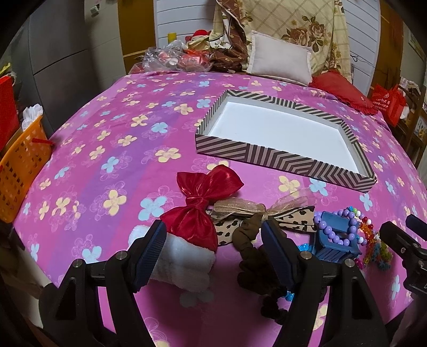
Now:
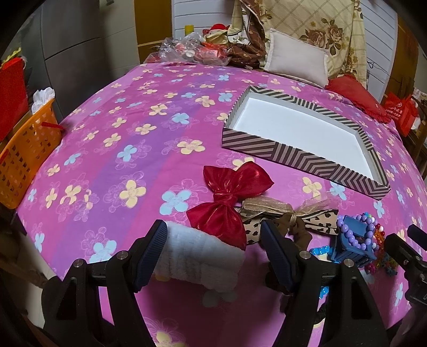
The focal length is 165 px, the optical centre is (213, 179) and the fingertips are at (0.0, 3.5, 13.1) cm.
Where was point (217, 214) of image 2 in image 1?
[189, 217]
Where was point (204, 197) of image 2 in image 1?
[179, 202]
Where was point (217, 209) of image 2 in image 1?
[189, 212]
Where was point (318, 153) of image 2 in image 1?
[292, 151]
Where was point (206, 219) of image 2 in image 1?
[179, 222]
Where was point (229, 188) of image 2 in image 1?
[201, 192]
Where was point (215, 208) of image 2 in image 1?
[187, 211]
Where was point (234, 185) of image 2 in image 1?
[205, 189]
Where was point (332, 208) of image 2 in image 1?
[308, 205]
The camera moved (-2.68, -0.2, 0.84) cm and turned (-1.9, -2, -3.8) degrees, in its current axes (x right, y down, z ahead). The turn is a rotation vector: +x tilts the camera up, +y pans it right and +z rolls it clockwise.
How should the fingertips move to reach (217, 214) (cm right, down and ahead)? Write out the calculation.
Match in image 1: (189, 217)
Lens distortion: small
Without the rotation = (189, 217) rotated by (1.9, 2, 3.8) degrees = (193, 210)
Shift in x = 193 - 217 = -24 px
Pixels from centre = 193 - 213 = -20 px
Depth = (focal length × move right - pixels from centre × move ahead) / shift = (165 × (-2.68) - (-20) × 0.84) / (-24) = (-442.2 - (-16.8)) / (-24) = -425.4 / (-24) = 17.7 cm
Right of the camera = (x - centre x) × depth / focal length = (217 - 213) × 17.7 / 165 = 0.4 cm
Down from the camera = (y - centre y) × depth / focal length = (214 - 179) × 17.7 / 165 = 3.8 cm
Offset = (right, down, depth) - fingertips = (0.4, 3.8, 17.7) - (0.0, 3.5, 13.1) = (0.4, 0.3, 4.6) cm
If I closed now, would that point be between the fingertips? no
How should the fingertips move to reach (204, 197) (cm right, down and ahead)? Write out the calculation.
Match in image 1: (179, 202)
Lens distortion: small
Without the rotation = (179, 202) rotated by (1.9, 2, 3.8) degrees = (184, 194)
Shift in x = 184 - 204 = -20 px
Pixels from centre = 184 - 213 = -29 px
Depth = (focal length × move right - pixels from centre × move ahead) / shift = (165 × (-2.68) - (-29) × 0.84) / (-20) = (-442.2 - (-24.36)) / (-20) = -417.84 / (-20) = 20.9 cm
Right of the camera = (x - centre x) × depth / focal length = (204 - 213) × 20.9 / 165 = -1.1 cm
Down from the camera = (y - centre y) × depth / focal length = (197 - 179) × 20.9 / 165 = 2.3 cm
Offset = (right, down, depth) - fingertips = (-1.1, 2.3, 20.9) - (0.0, 3.5, 13.1) = (-1.1, -1.2, 7.8) cm
If I closed now, would that point be between the fingertips? no
